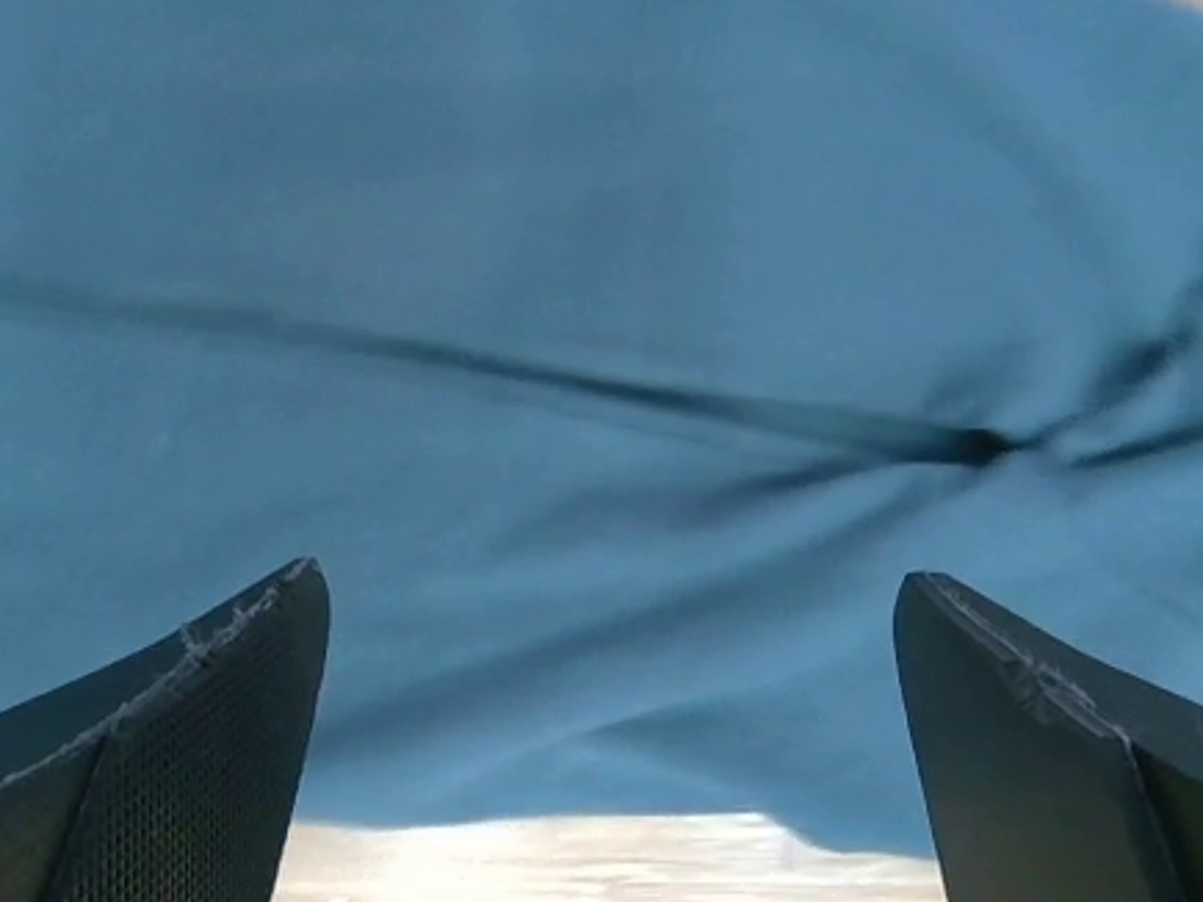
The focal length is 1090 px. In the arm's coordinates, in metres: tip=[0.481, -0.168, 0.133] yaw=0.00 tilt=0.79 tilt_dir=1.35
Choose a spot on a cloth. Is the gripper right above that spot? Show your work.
Cloth: pixel (526, 214)
Spot straight below the gripper: (521, 483)
Error right in the picture ≈ 0.002 m
Error up in the picture ≈ 0.063 m
Picture right, in the arm's axes = (cos(yaw), sin(yaw)) = (cos(0.00), sin(0.00)) = (1.000, 0.000)
Picture up, in the arm's axes = (-sin(yaw), cos(yaw)) = (0.000, 1.000)
Move = error right * picture right + error up * picture up = 0.002 * (1.000, 0.000) + 0.063 * (0.000, 1.000) = (0.002, 0.063) m
New position = tip + move = (0.481, -0.168) + (0.002, 0.063) = (0.483, -0.105) m
Length of the move = sqrt(0.002^2 + 0.063^2) = 0.063 m
Lined up (within 0.02 m)? 0.063 >= 0.02, so no
